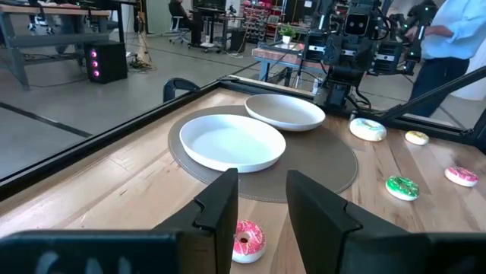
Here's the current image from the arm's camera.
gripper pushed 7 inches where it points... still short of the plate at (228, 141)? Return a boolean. True
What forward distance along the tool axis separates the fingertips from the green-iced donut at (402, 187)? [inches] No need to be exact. About 10 inches.
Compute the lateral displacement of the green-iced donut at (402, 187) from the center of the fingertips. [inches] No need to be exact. Right 10 inches.
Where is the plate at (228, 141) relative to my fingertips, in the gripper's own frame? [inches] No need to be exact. Left 2 inches, down 5 inches, forward 15 inches.
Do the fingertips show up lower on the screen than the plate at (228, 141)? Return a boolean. True.
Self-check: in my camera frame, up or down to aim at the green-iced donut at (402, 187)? Down.
